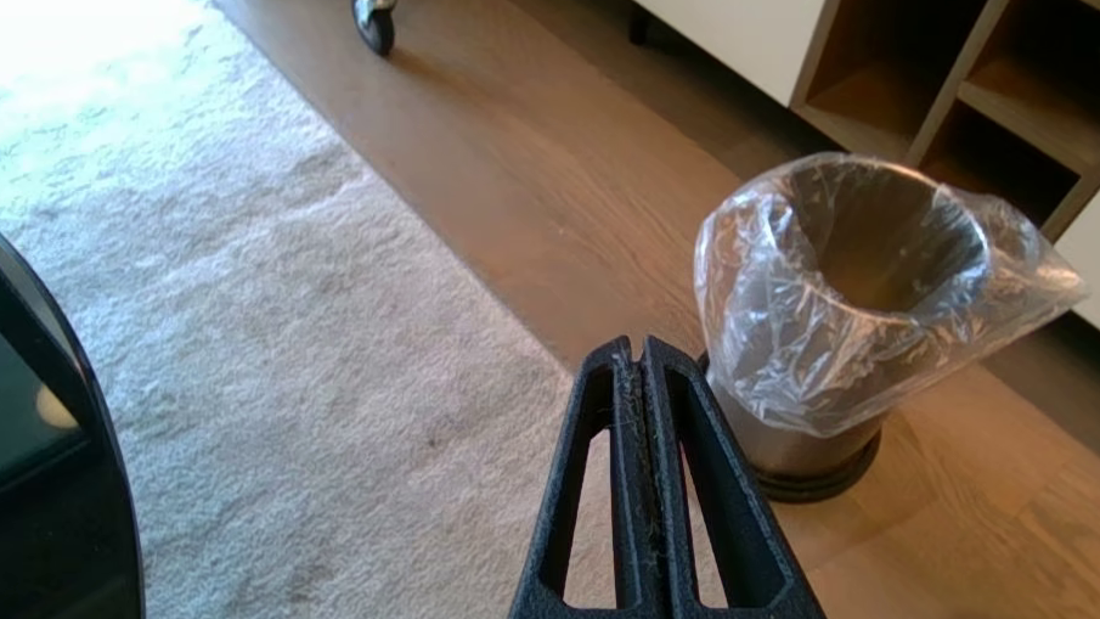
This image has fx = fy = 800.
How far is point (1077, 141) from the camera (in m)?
0.815
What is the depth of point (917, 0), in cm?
101.6
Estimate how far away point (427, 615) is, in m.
0.786
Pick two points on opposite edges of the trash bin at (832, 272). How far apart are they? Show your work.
Physical size: about 22.8 cm
Opposite edges: (756, 178), (925, 387)
Size in the image = sqrt((925 - 756)^2 + (387 - 178)^2) = 269 px
